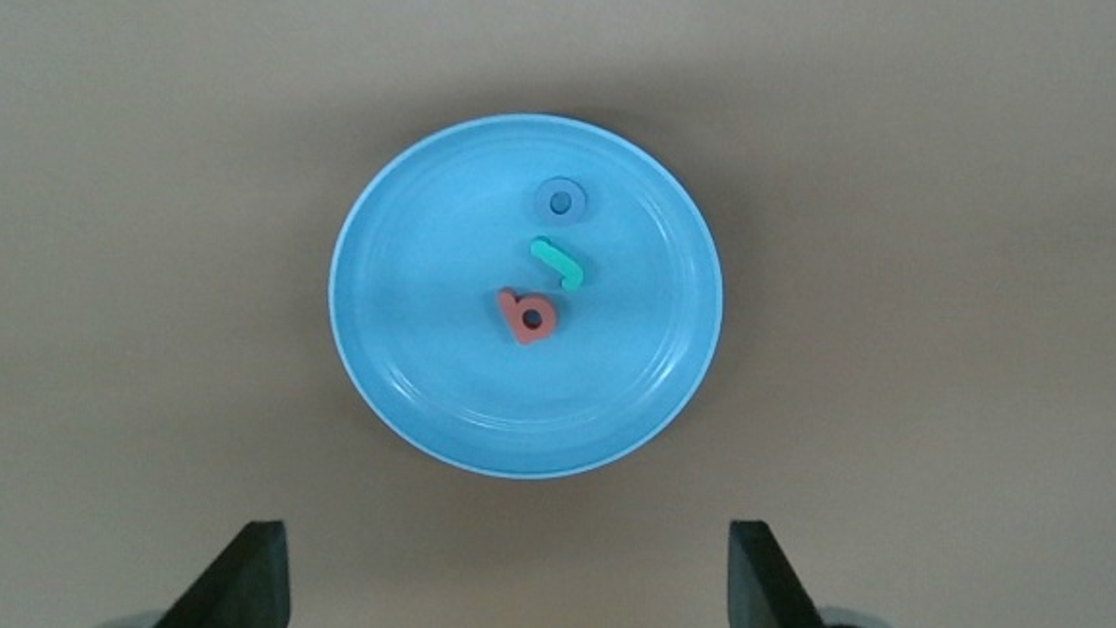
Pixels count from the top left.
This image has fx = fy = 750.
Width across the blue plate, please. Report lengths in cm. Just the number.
19.6
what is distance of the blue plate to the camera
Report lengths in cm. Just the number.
38.4
